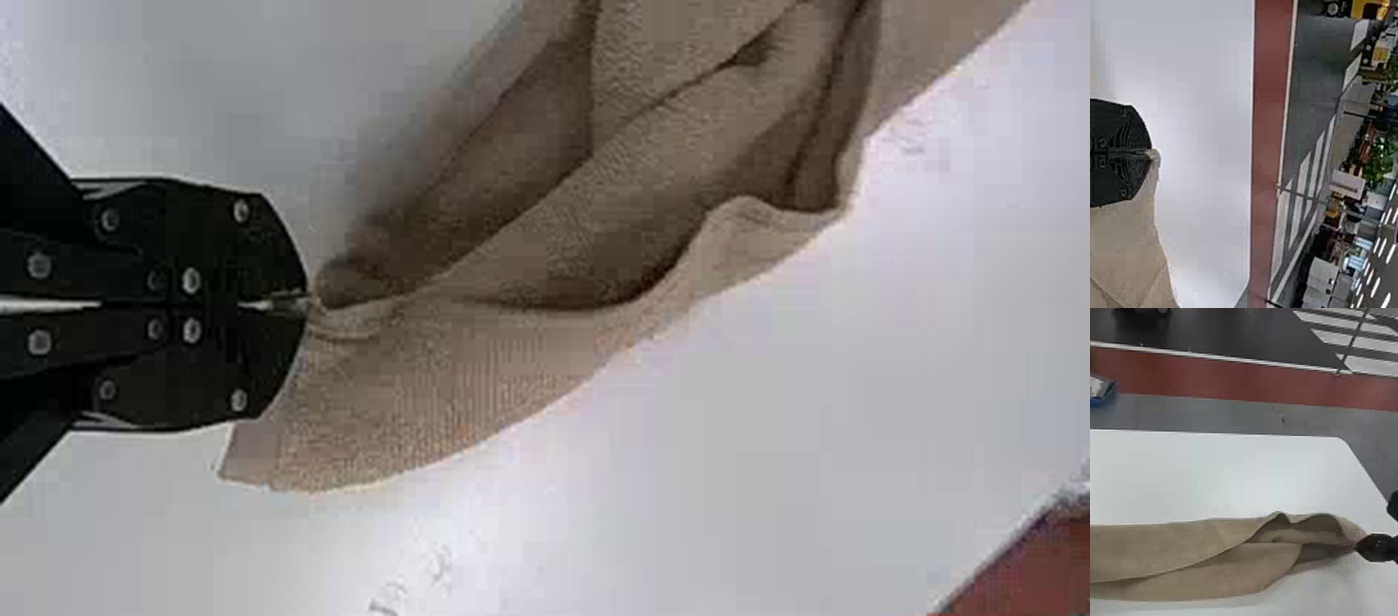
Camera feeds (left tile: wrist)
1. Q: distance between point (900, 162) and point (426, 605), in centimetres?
around 32.7 centimetres
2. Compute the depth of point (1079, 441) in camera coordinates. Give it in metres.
around 0.462 metres
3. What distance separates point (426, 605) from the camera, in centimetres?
around 31.8 centimetres
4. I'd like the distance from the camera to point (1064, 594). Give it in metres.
around 2.221 metres
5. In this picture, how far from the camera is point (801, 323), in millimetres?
around 342 millimetres
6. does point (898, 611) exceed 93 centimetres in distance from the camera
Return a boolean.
false
